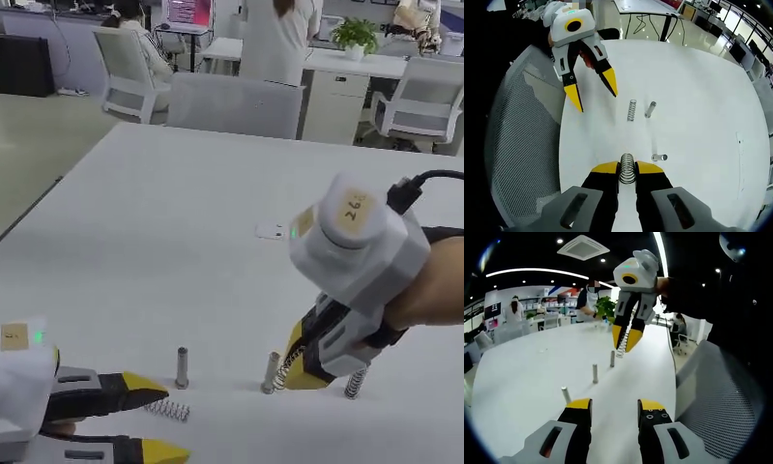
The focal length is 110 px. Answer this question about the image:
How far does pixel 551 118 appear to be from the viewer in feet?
0.882

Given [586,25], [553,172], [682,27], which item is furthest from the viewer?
[682,27]

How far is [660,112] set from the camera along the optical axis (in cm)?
27.0

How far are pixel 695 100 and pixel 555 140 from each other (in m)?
0.425

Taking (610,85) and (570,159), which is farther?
(570,159)

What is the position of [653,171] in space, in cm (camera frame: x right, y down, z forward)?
(3.0, 4.8, 8.4)

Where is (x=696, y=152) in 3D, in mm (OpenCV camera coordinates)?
(197, 94, 224)

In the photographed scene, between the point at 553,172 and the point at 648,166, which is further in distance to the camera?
the point at 553,172

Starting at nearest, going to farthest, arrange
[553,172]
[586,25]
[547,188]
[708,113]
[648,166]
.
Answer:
[648,166] → [586,25] → [547,188] → [553,172] → [708,113]

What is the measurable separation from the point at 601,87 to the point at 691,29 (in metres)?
3.720

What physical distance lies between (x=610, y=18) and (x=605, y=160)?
8.308ft

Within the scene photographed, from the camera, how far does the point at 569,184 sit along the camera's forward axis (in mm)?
207

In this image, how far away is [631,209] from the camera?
180 mm

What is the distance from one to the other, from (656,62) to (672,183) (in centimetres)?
37.2

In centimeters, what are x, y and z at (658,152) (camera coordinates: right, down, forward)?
(9.0, 8.2, 23.2)

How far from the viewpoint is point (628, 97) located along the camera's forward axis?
28.8 cm

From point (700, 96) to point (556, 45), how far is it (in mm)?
404

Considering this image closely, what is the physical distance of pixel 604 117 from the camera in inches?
10.60

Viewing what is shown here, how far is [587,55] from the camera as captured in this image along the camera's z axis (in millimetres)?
192

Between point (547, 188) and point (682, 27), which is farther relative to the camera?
point (682, 27)

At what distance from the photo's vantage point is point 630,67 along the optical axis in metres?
0.333

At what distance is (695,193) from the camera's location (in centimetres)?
18.0

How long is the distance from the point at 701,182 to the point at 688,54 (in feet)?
1.624
